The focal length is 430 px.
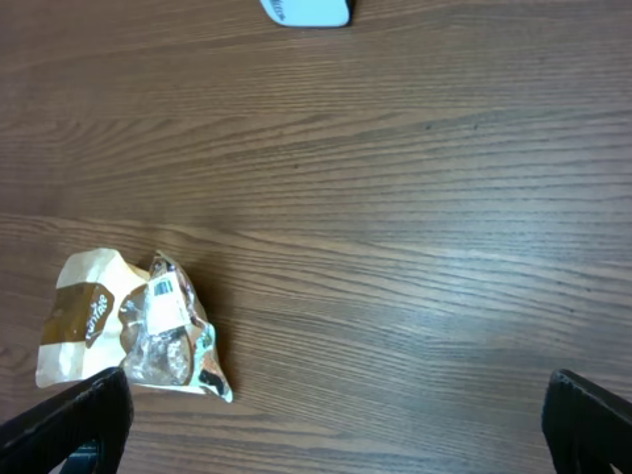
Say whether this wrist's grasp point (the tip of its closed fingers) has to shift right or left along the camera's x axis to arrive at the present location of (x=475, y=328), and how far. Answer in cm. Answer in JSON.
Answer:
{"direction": "right", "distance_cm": 12.2}

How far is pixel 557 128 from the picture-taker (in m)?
0.329

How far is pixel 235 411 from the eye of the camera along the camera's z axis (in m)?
0.401

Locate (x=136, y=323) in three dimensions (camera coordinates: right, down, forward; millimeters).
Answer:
(-153, 74, 372)

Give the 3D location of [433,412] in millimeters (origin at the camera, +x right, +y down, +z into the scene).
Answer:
(94, 139, 334)

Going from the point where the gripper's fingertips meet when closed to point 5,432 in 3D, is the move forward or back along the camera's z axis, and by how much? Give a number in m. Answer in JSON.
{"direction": "back", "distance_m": 0.028}

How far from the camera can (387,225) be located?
37.1cm

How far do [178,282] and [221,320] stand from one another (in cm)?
7.1

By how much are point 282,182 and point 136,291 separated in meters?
0.165

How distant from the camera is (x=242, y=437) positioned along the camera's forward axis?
394 mm

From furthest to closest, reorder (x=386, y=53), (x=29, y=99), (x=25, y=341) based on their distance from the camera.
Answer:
1. (x=29, y=99)
2. (x=25, y=341)
3. (x=386, y=53)

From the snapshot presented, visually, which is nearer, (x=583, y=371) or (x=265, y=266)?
(x=583, y=371)

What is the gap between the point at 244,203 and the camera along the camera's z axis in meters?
0.430

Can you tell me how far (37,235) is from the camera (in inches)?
21.20

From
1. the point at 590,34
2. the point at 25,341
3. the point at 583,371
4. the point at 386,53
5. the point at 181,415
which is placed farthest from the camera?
the point at 25,341

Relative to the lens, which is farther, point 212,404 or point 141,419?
point 141,419

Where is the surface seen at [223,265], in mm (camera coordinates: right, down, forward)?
(-92, 28, 429)

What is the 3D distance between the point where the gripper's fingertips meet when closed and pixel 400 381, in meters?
0.274

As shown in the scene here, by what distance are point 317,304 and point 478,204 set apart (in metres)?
0.163

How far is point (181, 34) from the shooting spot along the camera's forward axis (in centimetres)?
49.9

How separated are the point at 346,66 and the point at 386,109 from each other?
64mm

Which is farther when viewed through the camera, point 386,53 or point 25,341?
point 25,341

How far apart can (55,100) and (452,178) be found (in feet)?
1.691

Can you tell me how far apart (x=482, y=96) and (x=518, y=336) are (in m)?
0.199

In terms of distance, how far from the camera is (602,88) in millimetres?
321

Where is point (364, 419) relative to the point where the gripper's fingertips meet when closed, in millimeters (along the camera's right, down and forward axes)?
(36, 118, 259)

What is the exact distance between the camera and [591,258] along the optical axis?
0.307 meters
